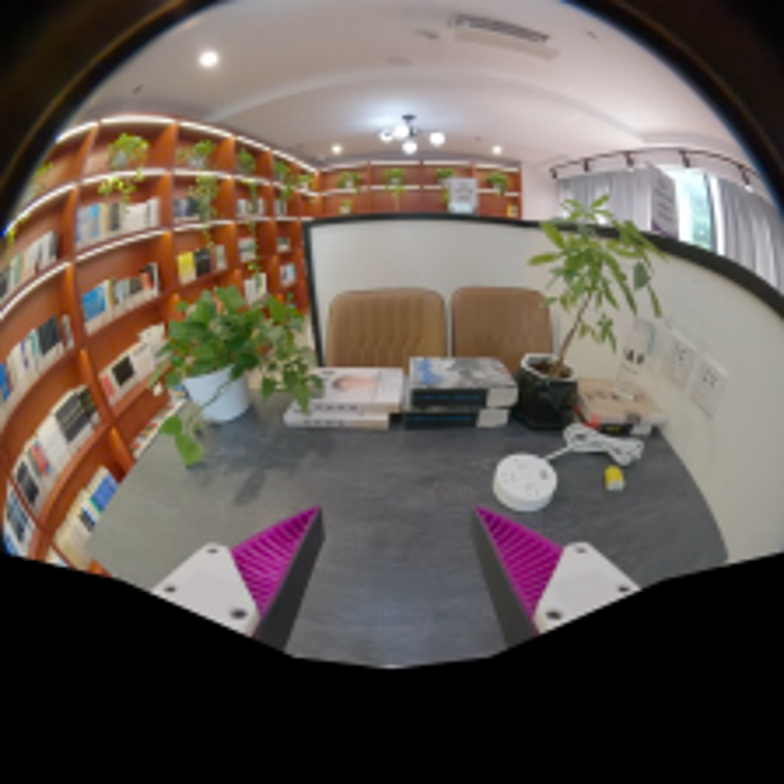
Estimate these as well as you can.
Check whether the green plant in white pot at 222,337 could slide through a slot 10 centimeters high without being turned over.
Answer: no
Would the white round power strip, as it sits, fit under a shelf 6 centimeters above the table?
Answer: yes
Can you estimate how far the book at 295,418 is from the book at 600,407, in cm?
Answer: about 62.9 centimeters
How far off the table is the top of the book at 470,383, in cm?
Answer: about 8.6 centimeters
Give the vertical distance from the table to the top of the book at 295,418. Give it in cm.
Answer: about 2.2 centimeters
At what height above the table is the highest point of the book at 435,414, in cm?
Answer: about 3.6 centimeters
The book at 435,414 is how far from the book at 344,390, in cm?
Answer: about 19.3 centimeters
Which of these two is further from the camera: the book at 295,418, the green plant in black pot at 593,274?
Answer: the book
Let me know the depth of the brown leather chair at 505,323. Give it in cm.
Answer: about 106.7 centimeters
